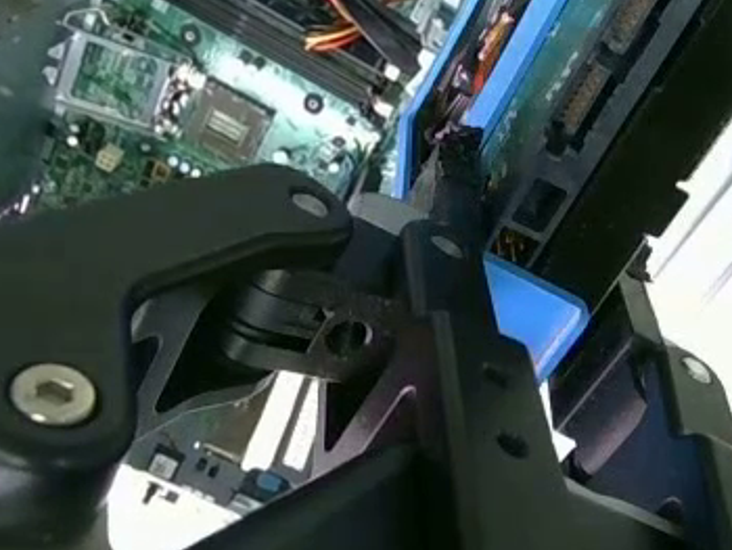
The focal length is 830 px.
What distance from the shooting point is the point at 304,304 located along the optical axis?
0.107 metres

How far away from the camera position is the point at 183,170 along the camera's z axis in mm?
501

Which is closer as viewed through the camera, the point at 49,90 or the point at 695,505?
the point at 695,505

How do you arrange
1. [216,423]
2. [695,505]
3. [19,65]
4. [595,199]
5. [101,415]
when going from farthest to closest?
[216,423] → [19,65] → [595,199] → [695,505] → [101,415]

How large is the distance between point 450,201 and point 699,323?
0.436m

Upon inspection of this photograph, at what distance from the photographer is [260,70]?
471 mm

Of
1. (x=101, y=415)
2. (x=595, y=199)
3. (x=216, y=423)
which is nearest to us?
(x=101, y=415)

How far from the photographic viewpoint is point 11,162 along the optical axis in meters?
0.491

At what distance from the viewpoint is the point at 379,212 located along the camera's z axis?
0.429 feet

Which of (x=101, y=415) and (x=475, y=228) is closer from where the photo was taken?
(x=101, y=415)

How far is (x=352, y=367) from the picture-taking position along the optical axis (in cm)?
11.3

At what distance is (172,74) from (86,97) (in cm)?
5.2

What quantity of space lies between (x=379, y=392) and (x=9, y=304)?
0.044m

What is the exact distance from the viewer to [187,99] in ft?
1.590

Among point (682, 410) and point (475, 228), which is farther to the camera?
point (475, 228)

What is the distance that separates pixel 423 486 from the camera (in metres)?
0.079

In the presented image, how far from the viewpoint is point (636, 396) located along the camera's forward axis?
0.394 feet

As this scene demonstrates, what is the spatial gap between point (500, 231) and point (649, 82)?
32mm

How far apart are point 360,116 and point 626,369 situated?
0.366m

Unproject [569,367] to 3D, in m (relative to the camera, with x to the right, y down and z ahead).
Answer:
(0.033, 0.015, 0.133)

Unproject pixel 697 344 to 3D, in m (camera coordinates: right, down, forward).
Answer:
(0.219, 0.045, 0.527)

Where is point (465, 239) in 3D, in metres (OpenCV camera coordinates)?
(0.015, -0.005, 0.122)

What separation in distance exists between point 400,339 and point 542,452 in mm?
26
